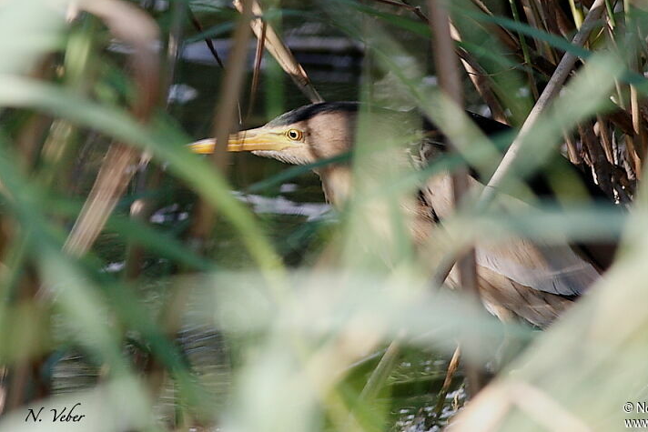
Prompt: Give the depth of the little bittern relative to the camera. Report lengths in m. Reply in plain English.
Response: Looks like 0.886 m.

